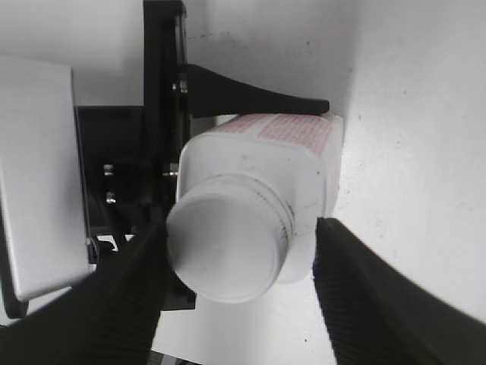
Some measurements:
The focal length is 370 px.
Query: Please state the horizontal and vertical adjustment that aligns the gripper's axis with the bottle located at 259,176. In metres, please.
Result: right by 0.006 metres / up by 0.021 metres
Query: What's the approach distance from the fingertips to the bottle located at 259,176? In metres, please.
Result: 0.008 metres
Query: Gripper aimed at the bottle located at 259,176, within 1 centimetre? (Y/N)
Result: N
